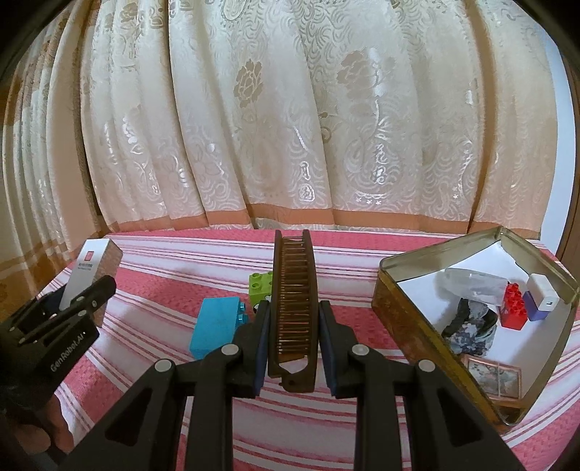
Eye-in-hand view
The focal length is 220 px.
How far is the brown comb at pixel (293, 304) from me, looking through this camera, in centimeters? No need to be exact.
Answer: 11 cm
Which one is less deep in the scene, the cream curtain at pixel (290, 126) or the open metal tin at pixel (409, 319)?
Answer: The open metal tin
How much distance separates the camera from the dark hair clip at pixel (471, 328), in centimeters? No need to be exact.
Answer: 13 cm
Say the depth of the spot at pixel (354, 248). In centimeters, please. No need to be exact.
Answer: 33 cm
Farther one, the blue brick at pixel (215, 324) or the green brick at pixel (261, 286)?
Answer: The green brick
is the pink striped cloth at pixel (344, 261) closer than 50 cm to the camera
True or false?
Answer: True
